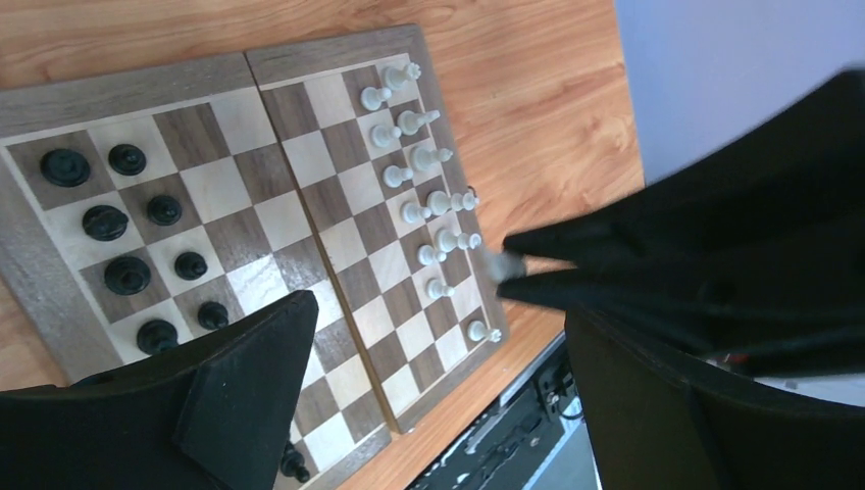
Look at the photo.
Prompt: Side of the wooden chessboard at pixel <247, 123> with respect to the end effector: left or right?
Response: Left

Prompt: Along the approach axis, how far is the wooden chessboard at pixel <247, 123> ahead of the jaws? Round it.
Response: 0.14 m

